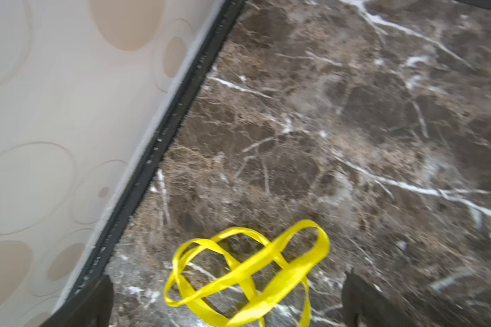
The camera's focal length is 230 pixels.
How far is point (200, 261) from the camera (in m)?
0.290
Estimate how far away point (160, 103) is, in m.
0.374
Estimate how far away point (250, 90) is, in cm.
30.9
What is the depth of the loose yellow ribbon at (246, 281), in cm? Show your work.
Physical size ≈ 16.8 cm
Opposite edges: (172, 261), (309, 298)
Size in pixels = √((309 - 172)² + (298 - 261)²) = 142 px
Distance = focal length × physical size / size in pixels = 230 × 16.8 / 142 = 27.2 cm
